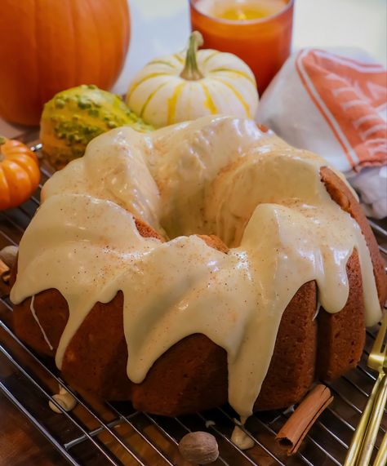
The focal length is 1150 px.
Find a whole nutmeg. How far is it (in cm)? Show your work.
Pixel: (199, 447)
Edge pixels: (179, 443), (218, 451)
Apparent size = √((218 − 179)² + (451 − 443)²) = 40 px
Physical size ≈ 2.4 cm
Depth = focal length × physical size ÷ apparent size = 1150 × 2.4 ÷ 40 = 69.0 cm
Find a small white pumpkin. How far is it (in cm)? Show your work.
Pixel: (193, 86)
Edge pixels: (126, 95), (254, 80)
Apparent size = √((254 − 126)² + (95 − 80)²) = 129 px
Physical size ≈ 10.2 cm
Depth = focal length × physical size ÷ apparent size = 1150 × 10.2 ÷ 129 = 90.9 cm
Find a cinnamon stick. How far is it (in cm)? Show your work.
Pixel: (304, 419)
Edge pixels: (282, 447), (326, 387)
Apparent size = √((326 − 282)² + (447 − 387)²) = 74 px
Physical size ≈ 4.5 cm
Depth = focal length × physical size ÷ apparent size = 1150 × 4.5 ÷ 74 = 69.9 cm
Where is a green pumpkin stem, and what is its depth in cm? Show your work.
Pixel: (191, 58)
Edge pixels: (189, 80), (196, 31)
Apparent size = √((196 − 189)² + (80 − 31)²) = 49 px
Physical size ≈ 4.0 cm
Depth = focal length × physical size ÷ apparent size = 1150 × 4.0 ÷ 49 = 93.9 cm
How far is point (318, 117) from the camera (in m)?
0.939
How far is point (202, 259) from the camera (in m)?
0.691
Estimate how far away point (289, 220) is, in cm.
70.6
